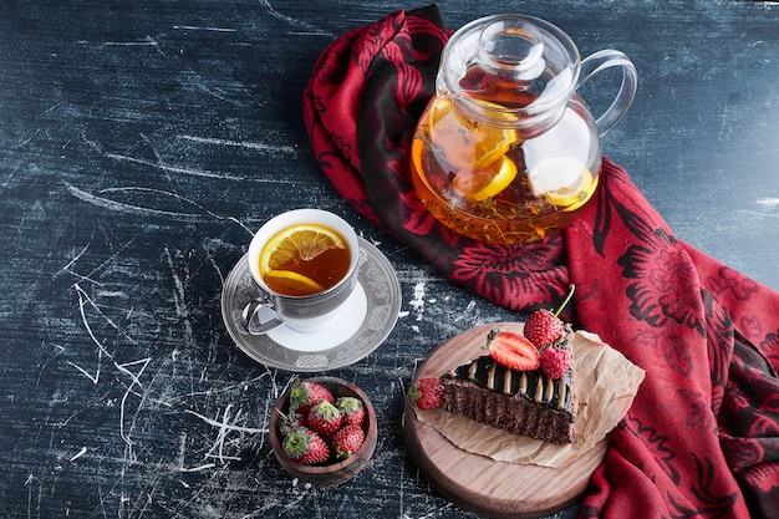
Going straight from the teapot lid at column 510, row 66 to the white teacup at column 299, row 304 covers 24.5 cm.
From the camera's viewpoint, the closer of the brown parchment paper at column 591, row 418 and the point at column 186, row 79 is the brown parchment paper at column 591, row 418.
The distance between the lens and the glass teapot at column 513, row 130 is 104.7 cm.
